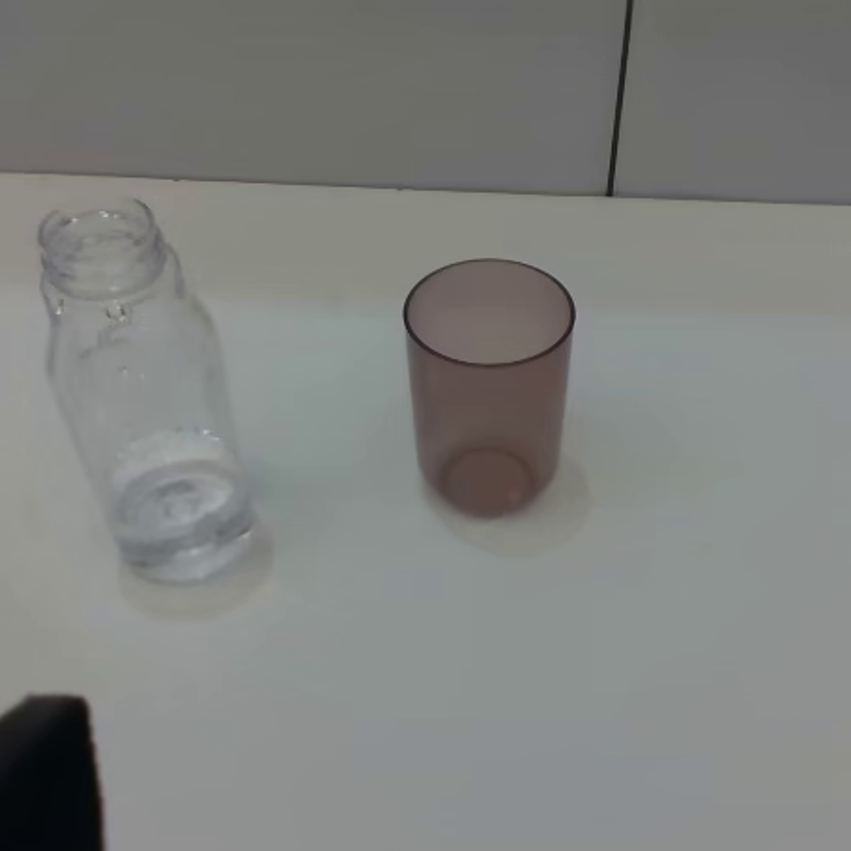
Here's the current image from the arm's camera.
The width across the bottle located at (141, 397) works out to six centimetres.
